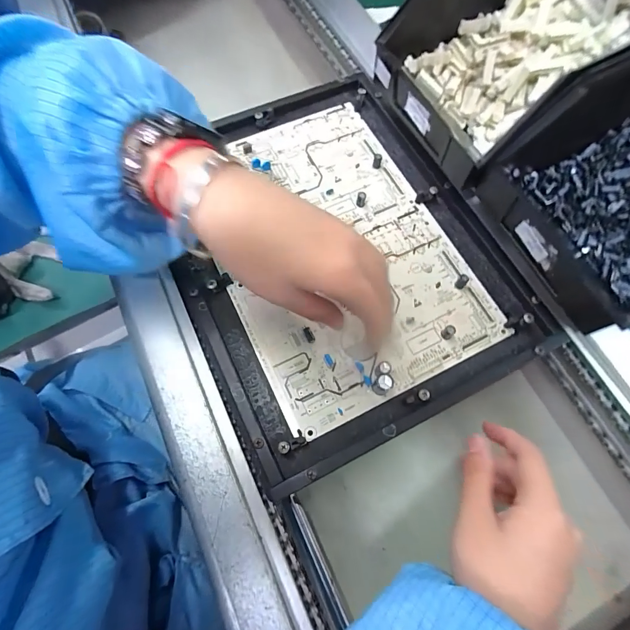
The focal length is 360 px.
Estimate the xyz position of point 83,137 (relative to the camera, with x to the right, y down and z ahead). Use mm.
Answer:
(-109, -84, 170)

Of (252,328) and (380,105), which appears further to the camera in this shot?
(380,105)

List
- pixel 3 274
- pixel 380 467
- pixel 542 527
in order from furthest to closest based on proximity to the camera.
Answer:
pixel 3 274, pixel 380 467, pixel 542 527

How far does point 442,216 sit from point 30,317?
19.88 inches

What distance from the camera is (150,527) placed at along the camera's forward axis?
339 millimetres

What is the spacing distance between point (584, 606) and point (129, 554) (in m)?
0.414

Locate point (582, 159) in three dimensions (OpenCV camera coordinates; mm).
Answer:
(235, -137, 316)

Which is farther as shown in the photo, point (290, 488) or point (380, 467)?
point (380, 467)

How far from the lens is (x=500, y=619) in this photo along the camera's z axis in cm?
16.5

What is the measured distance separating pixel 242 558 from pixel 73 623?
0.319ft

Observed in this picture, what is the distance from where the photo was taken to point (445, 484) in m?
0.346

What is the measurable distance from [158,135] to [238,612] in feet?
0.898

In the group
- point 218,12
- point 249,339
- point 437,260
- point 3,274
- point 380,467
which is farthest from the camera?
point 218,12

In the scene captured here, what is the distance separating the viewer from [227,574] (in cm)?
22.5

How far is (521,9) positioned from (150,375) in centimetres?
44.5

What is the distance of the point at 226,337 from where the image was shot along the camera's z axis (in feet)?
0.948

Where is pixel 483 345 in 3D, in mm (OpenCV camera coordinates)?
(137, 25, 293)

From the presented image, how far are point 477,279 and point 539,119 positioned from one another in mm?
125

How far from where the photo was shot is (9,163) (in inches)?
8.17

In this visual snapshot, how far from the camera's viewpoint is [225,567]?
226 millimetres

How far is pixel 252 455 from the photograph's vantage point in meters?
0.265

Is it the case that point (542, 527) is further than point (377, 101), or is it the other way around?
point (377, 101)

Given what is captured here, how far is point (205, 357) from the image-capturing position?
28.8cm
